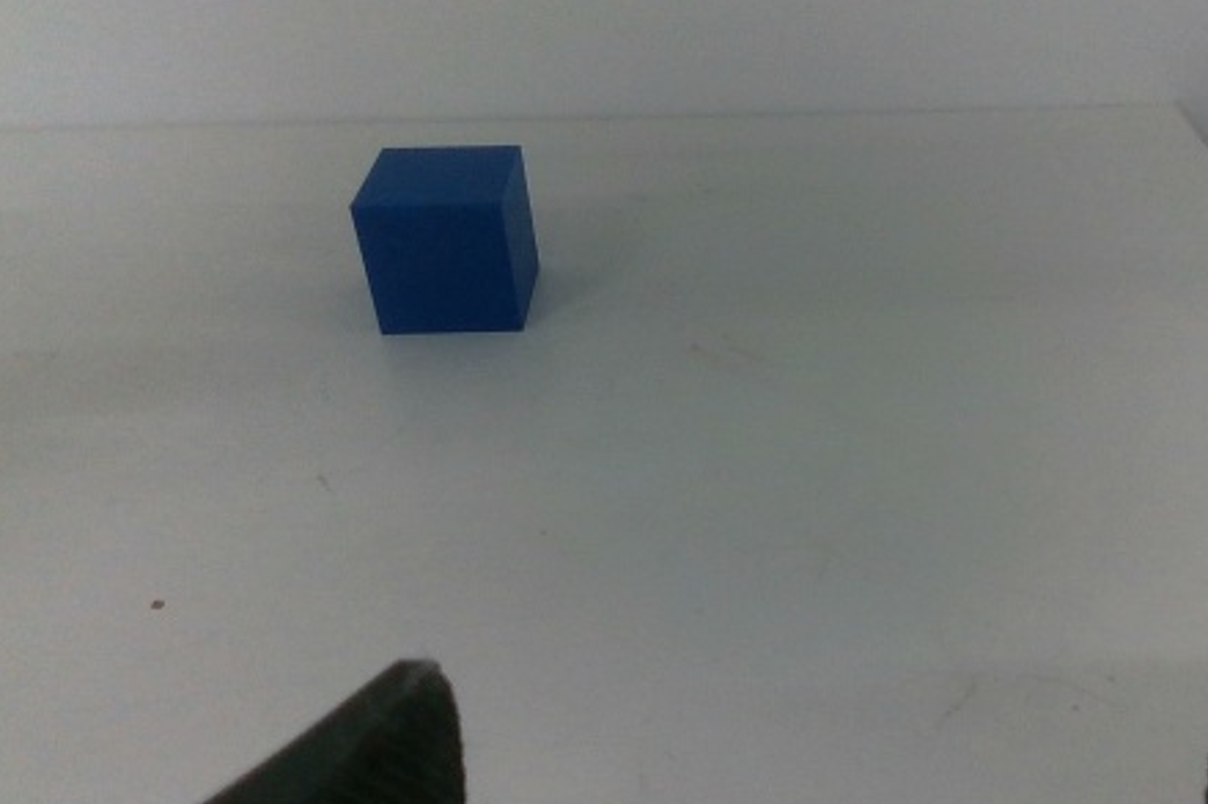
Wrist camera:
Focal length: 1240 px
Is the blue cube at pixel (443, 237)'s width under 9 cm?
yes
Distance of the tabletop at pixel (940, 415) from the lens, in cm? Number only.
41.4
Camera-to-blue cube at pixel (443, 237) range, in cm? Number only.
43.3
